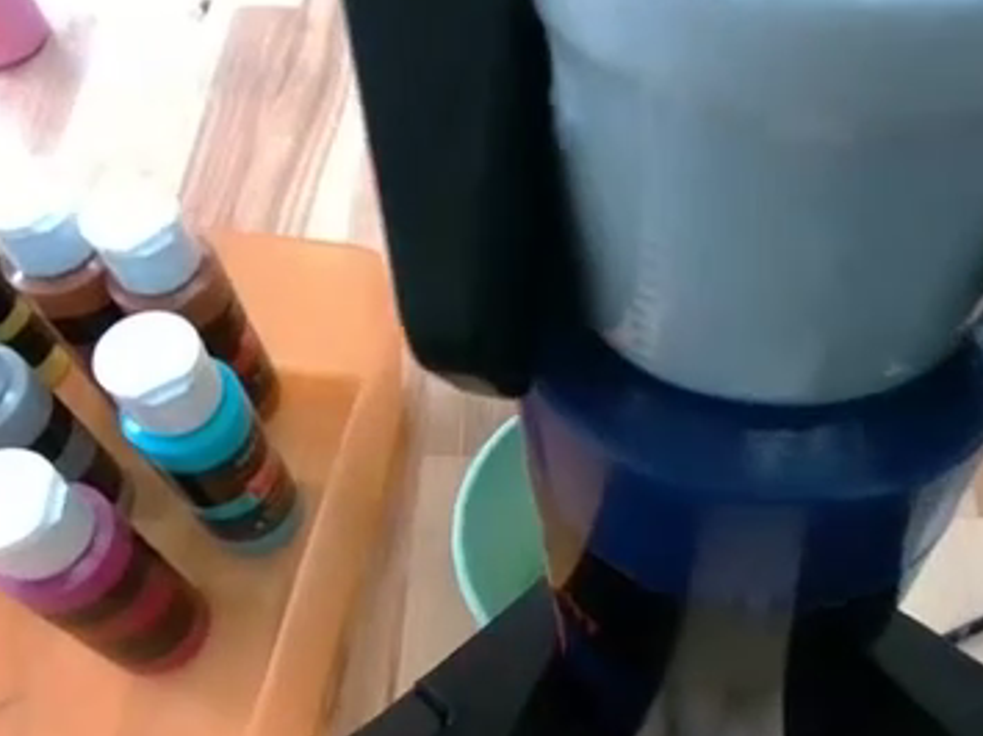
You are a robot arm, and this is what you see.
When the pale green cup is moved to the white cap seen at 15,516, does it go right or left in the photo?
left
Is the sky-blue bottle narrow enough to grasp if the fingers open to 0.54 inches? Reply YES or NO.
NO
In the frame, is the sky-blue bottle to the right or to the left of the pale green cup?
left
